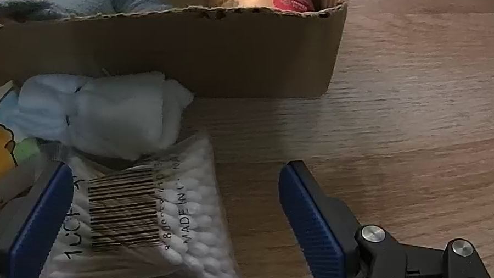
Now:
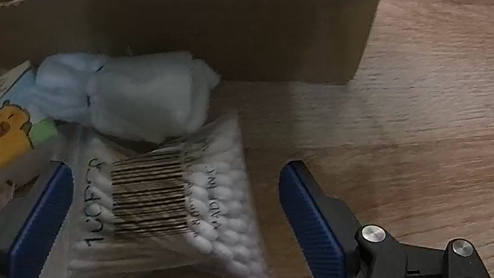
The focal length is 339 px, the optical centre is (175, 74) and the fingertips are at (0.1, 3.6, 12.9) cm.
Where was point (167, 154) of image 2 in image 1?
[140, 172]
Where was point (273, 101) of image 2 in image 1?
[246, 117]
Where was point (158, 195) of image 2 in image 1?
[133, 210]
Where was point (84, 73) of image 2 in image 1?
[63, 94]
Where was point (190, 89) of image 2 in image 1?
[161, 109]
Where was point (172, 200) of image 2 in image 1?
[146, 215]
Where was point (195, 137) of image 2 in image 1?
[166, 155]
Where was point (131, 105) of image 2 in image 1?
[107, 125]
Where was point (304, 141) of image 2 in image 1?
[276, 155]
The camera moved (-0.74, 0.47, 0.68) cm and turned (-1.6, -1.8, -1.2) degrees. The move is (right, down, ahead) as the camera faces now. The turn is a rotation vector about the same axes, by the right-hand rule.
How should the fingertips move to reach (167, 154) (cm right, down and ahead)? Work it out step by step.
In image 1: (140, 172)
Lens distortion: small
Corrected for the turn = (140, 172) rotated by (1.6, 1.8, 1.2) degrees = (149, 161)
Disparity in x = 149 - 167 = -18 px
Pixels from centre = 149 - 175 = -26 px
Depth = (focal length * move right - pixels from centre * move ahead) / disparity = (339 * (-0.74) - (-26) * 0.68) / (-18) = (-250.86 - (-17.68)) / (-18) = -233.18 / (-18) = 13.0 cm
Right of the camera = (x - centre x) * depth / focal length = (167 - 175) * 13.0 / 339 = -0.3 cm
Down from the camera = (y - centre y) * depth / focal length = (154 - 74) * 13.0 / 339 = 3.1 cm
Offset = (right, down, depth) - fingertips = (-0.3, 3.1, 13.0) - (0.1, 3.6, 12.9) = (-0.4, -0.5, 0.1) cm
Between the fingers? yes
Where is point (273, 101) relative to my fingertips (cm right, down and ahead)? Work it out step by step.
In image 1: (246, 117)
Lens distortion: too large to triangulate
Estimated depth ≈ 16.3 cm
Right of the camera ≈ 4.9 cm
Down from the camera ≈ 1.4 cm
Offset = (right, down, depth) - fingertips = (4.9, 1.4, 16.3) - (0.1, 3.6, 12.9) = (4.8, -2.2, 3.4) cm
Between the fingers? no
